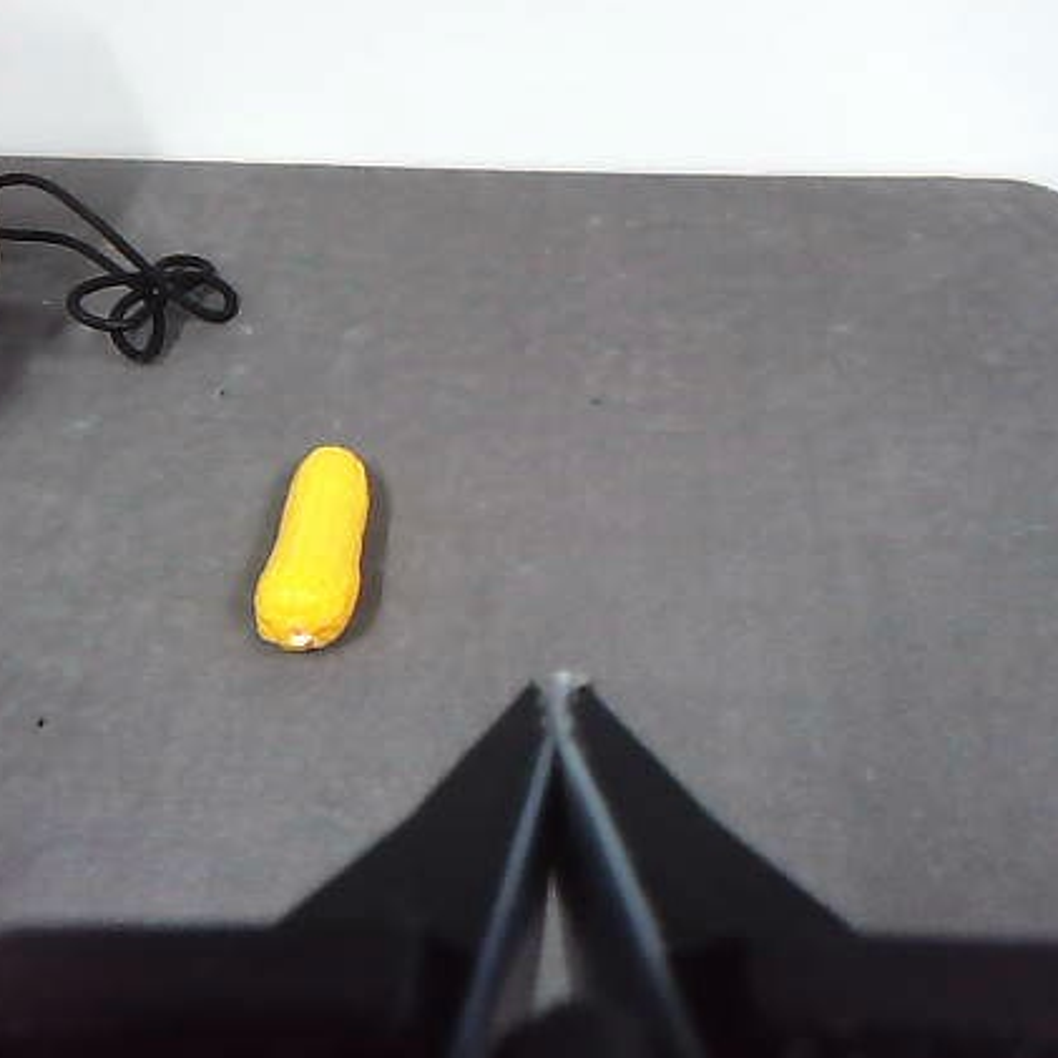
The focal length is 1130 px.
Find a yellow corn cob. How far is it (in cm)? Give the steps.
Location: (307, 589)
Edges: (278, 536), (359, 564)
Apparent size = √((359 − 278)² + (564 − 536)²) = 86 px
Actual size ≈ 4.1 cm
Distance from the camera = focal length × actual size ÷ apparent size = 1130 × 4.1 ÷ 86 = 53.9 cm
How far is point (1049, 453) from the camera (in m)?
0.656
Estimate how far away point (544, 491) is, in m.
0.621
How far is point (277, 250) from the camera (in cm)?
78.6
